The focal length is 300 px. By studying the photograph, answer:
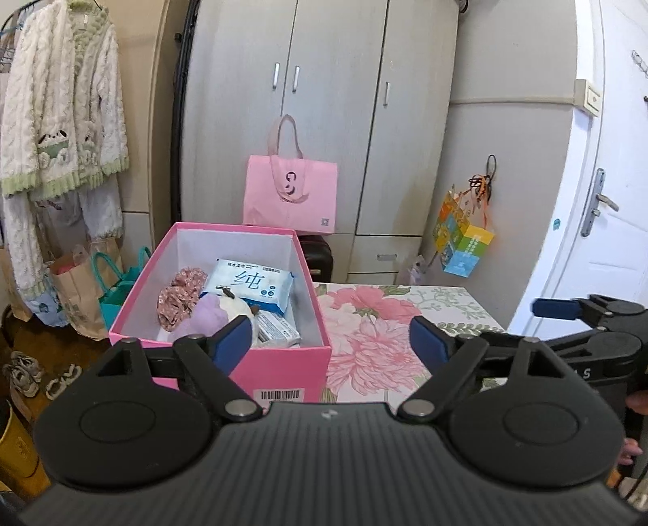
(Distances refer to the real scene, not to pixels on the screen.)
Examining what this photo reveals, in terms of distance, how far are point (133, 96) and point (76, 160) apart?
39.3cm

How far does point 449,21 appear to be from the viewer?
3.098 feet

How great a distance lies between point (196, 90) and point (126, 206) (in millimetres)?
572

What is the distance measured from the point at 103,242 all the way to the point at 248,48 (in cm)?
89.7

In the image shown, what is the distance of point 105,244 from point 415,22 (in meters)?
1.508

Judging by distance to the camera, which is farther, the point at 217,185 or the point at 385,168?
the point at 385,168

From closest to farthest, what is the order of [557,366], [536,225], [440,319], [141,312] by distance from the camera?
[557,366] < [141,312] < [440,319] < [536,225]

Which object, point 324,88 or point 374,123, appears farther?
point 374,123

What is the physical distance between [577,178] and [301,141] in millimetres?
926

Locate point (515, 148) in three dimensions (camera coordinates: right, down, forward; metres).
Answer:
(0.608, -0.329, 0.800)

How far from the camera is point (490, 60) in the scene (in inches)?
33.82

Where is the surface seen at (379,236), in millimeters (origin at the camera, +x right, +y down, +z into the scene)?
(225, -57, 1302)

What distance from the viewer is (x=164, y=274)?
390 mm

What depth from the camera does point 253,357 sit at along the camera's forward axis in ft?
0.772

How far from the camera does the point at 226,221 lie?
3.601 ft

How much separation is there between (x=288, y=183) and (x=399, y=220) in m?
0.542

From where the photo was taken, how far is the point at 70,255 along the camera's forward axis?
86.5cm

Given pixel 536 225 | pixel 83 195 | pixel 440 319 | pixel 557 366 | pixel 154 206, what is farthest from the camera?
pixel 154 206

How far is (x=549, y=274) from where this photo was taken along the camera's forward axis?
0.733 meters

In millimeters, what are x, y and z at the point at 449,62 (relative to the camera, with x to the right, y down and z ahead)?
(522, -799, 1033)

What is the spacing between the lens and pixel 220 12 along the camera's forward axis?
2.500 ft

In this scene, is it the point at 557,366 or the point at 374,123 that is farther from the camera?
the point at 374,123

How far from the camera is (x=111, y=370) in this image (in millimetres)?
72
